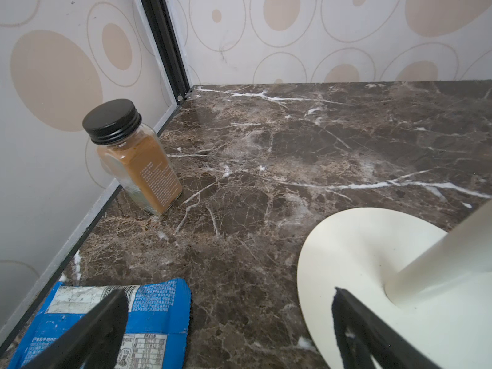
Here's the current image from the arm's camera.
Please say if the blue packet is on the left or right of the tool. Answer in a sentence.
It's left for the blue packet.

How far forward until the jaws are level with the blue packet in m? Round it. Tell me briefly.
0.04 metres more.

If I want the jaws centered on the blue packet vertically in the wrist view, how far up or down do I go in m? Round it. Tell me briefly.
Just 0.06 metres down.

